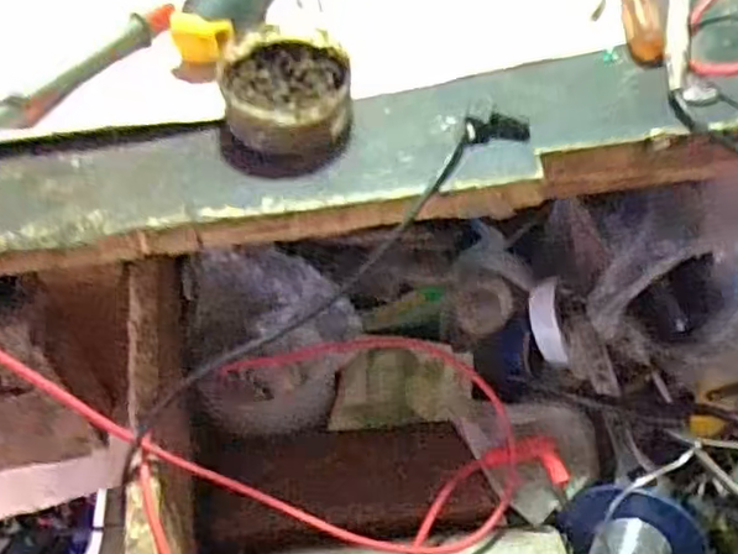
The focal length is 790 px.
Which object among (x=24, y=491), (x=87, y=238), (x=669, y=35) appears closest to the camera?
(x=87, y=238)

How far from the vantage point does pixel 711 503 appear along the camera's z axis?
1.336 feet

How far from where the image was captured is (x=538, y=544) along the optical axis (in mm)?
381

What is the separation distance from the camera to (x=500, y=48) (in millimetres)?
362

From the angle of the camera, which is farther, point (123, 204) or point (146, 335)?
point (146, 335)

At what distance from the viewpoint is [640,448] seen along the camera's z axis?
0.42 metres

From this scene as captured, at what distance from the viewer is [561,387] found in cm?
42.9

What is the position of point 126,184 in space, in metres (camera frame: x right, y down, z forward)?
(-0.098, -0.037, 0.318)

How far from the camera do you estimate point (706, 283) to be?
1.500 feet

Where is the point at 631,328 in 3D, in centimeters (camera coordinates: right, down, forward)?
(14.8, 2.9, 44.0)

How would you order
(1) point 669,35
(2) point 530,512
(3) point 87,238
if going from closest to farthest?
(3) point 87,238 < (1) point 669,35 < (2) point 530,512

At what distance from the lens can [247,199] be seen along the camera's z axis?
307mm

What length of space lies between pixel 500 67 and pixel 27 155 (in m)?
0.21

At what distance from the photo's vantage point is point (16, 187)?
12.51 inches

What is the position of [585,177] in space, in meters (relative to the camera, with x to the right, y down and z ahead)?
(0.091, -0.042, 0.327)

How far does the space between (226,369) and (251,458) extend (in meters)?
0.05

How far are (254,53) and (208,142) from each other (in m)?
0.04

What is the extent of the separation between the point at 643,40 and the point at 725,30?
54 millimetres

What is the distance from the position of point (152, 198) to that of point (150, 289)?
0.09 meters

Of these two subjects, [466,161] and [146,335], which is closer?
[466,161]

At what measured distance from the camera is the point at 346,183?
31.4cm

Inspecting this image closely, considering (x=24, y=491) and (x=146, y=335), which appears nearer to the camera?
(x=146, y=335)
